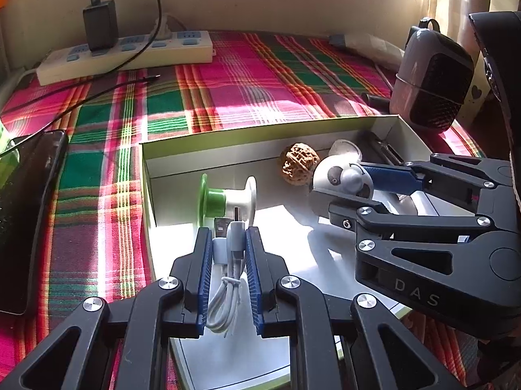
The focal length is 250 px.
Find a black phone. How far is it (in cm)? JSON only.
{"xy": [17, 231], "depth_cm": 12.2}
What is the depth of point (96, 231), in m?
0.143
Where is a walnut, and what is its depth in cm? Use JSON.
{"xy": [298, 161], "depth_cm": 16.5}
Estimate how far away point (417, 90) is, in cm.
20.9
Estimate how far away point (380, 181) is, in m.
0.146
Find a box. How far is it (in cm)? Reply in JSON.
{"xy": [239, 365], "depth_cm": 9.8}
